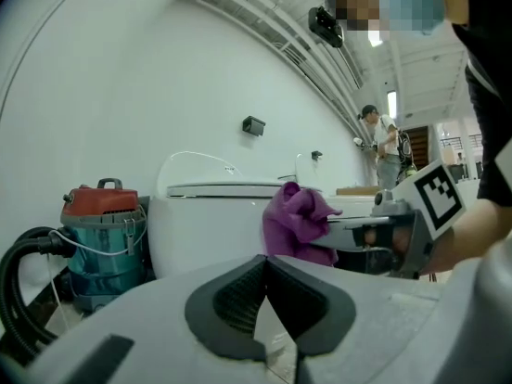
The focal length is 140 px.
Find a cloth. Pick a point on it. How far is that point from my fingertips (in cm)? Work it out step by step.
Where the fingertips would meet: pixel (276, 252), depth ≈ 11.0 cm
Cloth: pixel (296, 215), depth ≈ 15.0 cm
Ahead = object depth - fingertip depth = 15.0 - 11.0 = 4.0 cm
Right of the fingertips ≈ 2.4 cm
Down from the fingertips ≈ -2.4 cm
Total distance = sqrt(ahead^2 + right^2 + down^2) = sqrt(4.0^2 + 2.4^2 + (-2.4)^2) = 5.2 cm
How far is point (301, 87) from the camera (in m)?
1.947
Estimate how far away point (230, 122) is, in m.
1.054
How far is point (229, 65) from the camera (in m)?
1.060
